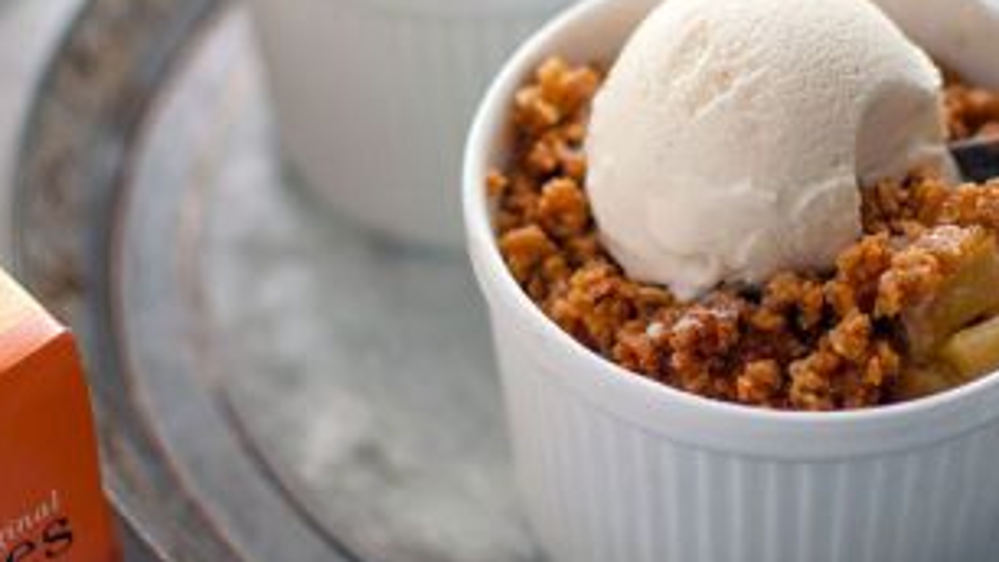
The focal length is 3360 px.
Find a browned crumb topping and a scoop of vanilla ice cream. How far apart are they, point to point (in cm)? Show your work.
Browned crumb topping: at (801, 321), depth ≈ 46.2 cm
Scoop of vanilla ice cream: at (755, 129), depth ≈ 46.3 cm
Gap in the image plane ≈ 2.7 cm
Depth gap = 46.3 - 46.2 = 0.1 cm
Straight-line distance = √(gap in the image plane² + depth gap²) = √(2.7² + 0.1²) = 2.7 cm
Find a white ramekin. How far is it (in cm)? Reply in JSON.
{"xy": [794, 478], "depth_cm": 45.7}
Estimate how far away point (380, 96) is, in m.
0.55
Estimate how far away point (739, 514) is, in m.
0.47
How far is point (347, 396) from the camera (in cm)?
53.5
